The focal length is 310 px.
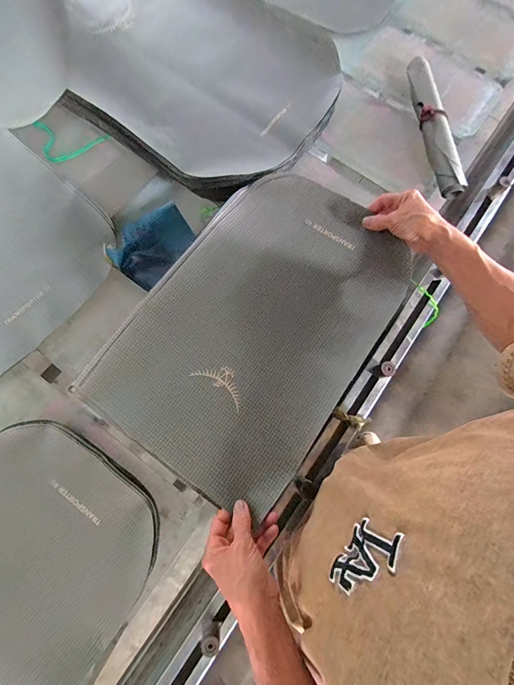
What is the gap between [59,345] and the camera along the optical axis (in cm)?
54.4

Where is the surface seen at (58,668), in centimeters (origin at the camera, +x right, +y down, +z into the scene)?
(-27.0, 44.3, 42.2)

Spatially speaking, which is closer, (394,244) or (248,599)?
(248,599)

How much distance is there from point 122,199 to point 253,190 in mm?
273

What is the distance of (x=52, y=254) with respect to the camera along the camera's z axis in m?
0.58

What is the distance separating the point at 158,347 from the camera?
0.48 meters

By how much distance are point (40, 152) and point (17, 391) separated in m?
0.47

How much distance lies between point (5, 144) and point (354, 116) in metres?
0.73

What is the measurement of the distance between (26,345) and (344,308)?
1.800 ft

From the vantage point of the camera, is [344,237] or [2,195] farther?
[2,195]

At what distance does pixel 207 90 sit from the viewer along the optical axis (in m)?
0.64

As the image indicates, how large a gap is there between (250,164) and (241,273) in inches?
9.32

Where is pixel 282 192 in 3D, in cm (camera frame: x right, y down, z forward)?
(4.6, -26.5, 55.0)

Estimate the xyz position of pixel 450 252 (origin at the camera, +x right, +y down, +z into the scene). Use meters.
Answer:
(0.271, -0.126, 0.435)

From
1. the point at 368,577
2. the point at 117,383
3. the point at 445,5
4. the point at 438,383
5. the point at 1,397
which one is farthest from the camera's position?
the point at 438,383

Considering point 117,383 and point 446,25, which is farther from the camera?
point 446,25

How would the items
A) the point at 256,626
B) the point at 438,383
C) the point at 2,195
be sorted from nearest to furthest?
the point at 256,626
the point at 2,195
the point at 438,383

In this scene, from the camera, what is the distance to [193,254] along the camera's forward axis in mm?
516

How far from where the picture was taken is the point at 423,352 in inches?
50.99

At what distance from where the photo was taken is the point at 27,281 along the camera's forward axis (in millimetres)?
559

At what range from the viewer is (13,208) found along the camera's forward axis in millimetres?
588

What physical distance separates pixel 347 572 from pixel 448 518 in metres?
0.10

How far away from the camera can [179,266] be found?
0.51 meters
